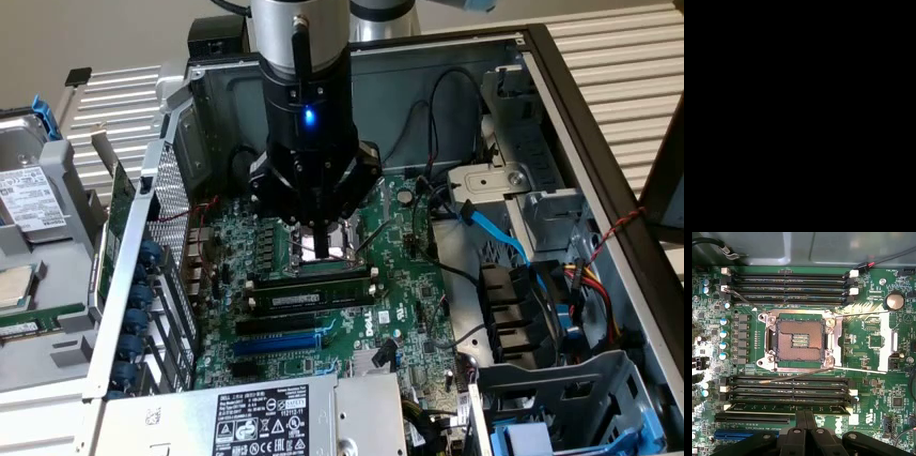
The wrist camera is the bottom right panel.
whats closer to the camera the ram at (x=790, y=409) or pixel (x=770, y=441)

pixel (x=770, y=441)

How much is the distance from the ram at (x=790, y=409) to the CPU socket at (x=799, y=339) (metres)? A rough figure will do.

0.08

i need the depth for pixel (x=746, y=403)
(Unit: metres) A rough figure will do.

0.22

